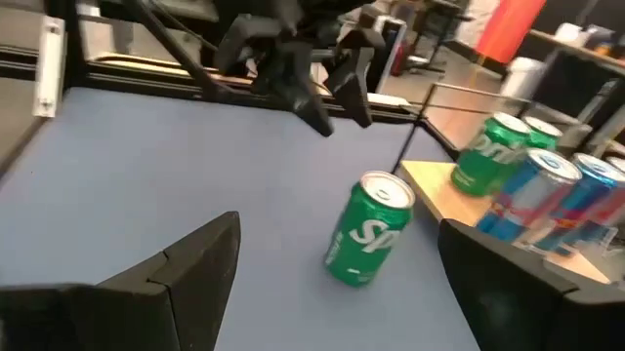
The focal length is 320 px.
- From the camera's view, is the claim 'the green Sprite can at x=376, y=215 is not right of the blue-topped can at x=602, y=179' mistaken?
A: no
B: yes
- A: no
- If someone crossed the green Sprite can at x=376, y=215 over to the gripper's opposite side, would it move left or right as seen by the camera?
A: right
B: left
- B: left
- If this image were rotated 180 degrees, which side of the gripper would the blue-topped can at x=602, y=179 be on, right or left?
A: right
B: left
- B: left
